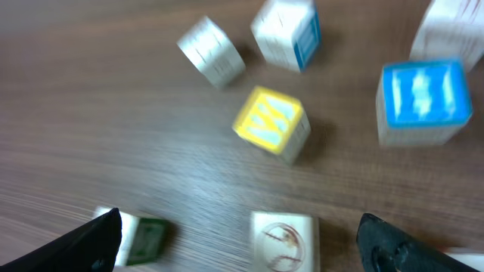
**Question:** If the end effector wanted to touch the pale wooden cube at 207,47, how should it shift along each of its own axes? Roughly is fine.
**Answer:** Shift 0.02 m to the left, 0.06 m up and 0.11 m forward.

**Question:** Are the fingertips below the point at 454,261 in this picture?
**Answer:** No.

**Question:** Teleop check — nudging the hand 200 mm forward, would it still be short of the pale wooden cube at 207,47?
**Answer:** No

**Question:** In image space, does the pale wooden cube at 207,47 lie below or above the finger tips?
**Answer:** In the photo, the pale wooden cube at 207,47 is above the finger tips.

